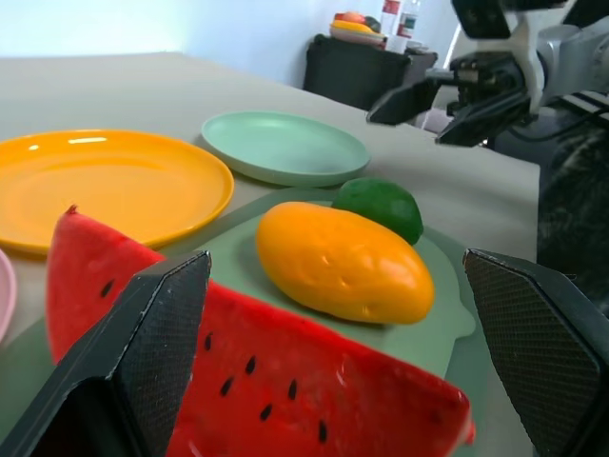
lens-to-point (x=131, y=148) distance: 0.365 meters
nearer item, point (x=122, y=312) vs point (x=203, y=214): point (x=122, y=312)
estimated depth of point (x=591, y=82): 0.326 meters
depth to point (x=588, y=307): 0.067 meters
